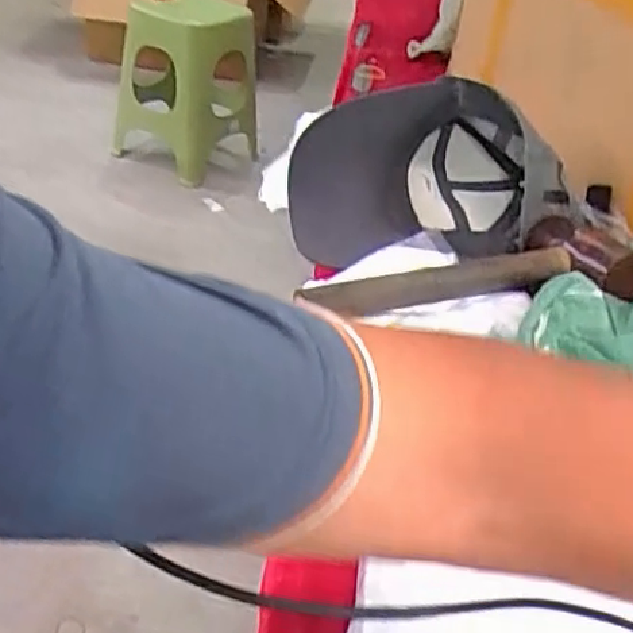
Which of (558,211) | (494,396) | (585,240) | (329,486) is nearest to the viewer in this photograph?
(329,486)

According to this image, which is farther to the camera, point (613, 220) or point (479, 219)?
point (479, 219)

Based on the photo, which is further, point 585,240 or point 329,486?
point 585,240

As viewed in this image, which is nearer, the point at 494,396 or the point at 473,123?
the point at 494,396

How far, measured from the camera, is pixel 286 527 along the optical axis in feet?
0.793

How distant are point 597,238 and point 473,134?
0.506 feet

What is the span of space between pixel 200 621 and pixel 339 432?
1.094m

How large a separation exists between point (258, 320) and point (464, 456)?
0.083m

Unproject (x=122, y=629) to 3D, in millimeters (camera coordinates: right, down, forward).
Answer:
(-300, 483, 1252)

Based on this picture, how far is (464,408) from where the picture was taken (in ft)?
0.864

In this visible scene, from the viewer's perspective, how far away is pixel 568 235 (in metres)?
0.709

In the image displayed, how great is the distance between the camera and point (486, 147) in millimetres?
765

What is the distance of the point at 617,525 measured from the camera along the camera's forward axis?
26.3 centimetres

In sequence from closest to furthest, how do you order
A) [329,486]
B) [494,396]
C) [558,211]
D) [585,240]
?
1. [329,486]
2. [494,396]
3. [585,240]
4. [558,211]

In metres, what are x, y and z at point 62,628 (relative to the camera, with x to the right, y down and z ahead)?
(-0.393, 0.482, 1.255)

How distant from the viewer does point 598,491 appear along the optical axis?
0.261m

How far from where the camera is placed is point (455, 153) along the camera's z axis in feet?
2.565

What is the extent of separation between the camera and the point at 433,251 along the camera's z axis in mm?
690

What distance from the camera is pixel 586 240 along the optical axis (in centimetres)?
69.8

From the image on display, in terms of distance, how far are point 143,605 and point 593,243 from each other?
2.986 ft

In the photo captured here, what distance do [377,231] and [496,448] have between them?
523 mm

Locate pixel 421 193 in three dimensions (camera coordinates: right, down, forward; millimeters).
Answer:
(103, -120, 795)

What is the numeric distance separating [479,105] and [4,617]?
1053 mm
